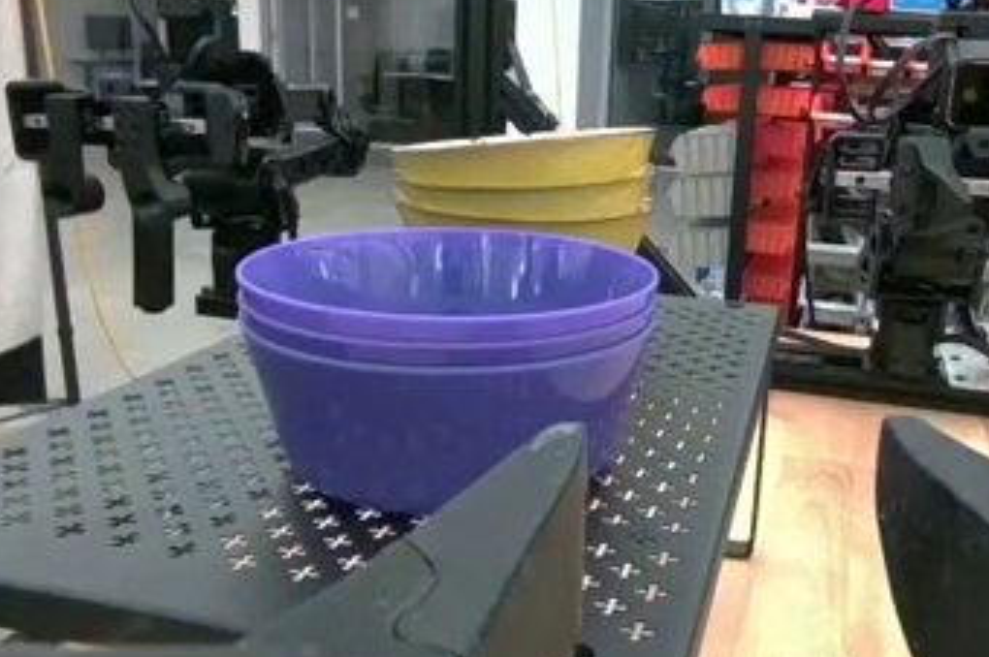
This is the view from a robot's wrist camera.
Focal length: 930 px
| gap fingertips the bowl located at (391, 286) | 24 centimeters. |
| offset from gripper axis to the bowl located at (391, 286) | 10 centimeters left, then 6 centimeters down. |
